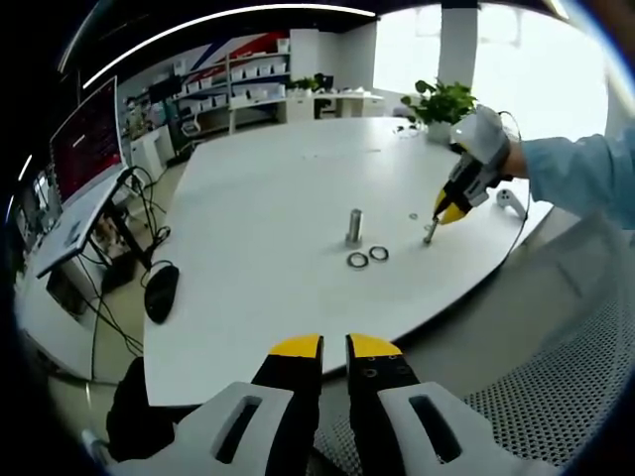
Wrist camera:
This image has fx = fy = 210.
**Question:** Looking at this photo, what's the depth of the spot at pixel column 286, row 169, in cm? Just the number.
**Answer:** 60.1

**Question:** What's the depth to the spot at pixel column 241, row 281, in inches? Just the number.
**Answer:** 12.4

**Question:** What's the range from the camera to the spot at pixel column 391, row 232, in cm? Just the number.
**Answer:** 39.7

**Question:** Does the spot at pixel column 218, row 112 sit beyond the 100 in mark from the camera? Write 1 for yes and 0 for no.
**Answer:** 1

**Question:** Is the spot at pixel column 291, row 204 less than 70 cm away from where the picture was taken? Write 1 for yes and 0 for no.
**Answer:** 1

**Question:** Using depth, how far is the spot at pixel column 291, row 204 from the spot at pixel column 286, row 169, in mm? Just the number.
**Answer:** 198

